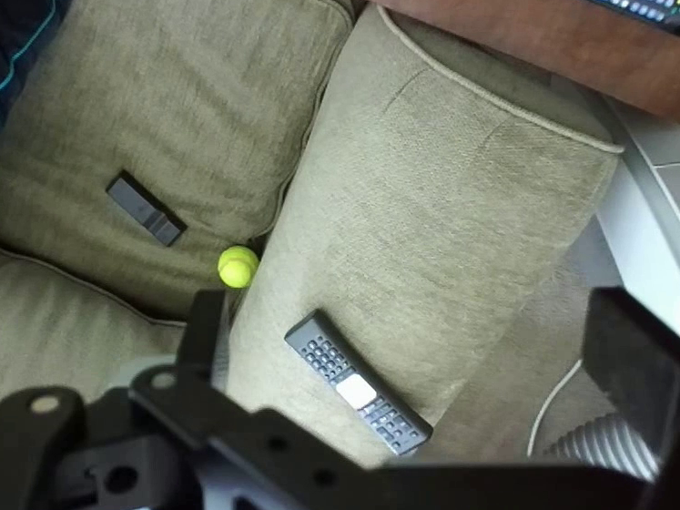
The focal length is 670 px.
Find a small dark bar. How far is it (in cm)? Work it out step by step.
Pixel: (145, 207)
Edge pixels: (112, 179), (177, 239)
Size in pixels = sqrt((177 - 112)**2 + (239 - 179)**2) = 88 px
Real size ~ 12.5 cm
Depth = focal length * real size / size in pixels = 670 * 12.5 / 88 = 95.2 cm
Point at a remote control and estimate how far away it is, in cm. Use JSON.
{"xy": [357, 385], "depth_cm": 71.4}
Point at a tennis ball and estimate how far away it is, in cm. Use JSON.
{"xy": [237, 266], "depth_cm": 96.6}
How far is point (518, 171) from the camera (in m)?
0.619
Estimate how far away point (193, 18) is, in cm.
86.7
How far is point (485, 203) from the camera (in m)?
0.634
